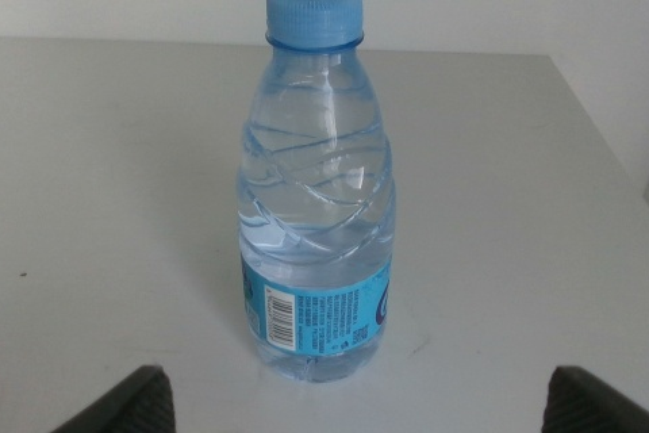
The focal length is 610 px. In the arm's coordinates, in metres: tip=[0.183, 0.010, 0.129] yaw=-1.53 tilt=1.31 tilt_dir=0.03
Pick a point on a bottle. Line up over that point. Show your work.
Bottle: pixel (317, 232)
Where the gripper would land: below the picture
Error right in the picture ≈ -0.012 m
Error up in the picture ≈ 0.110 m
Picture right, in the arm's axes = (cos(yaw), sin(yaw)) = (cos(-1.53), sin(-1.53)) = (0.041, -0.999)
Picture up, in the arm's axes = (-sin(yaw), cos(yaw)) = (0.999, 0.041)
Move = error right * picture right + error up * picture up = -0.012 * (0.041, -0.999) + 0.110 * (0.999, 0.041) = (0.109, 0.016) m
New position = tip + move = (0.183, 0.010) + (0.109, 0.016) = (0.292, 0.026) m
Length of the move = sqrt(0.109^2 + 0.016^2) = 0.110 m
Lined up already (within 0.02 m)? 0.110 >= 0.02, so no
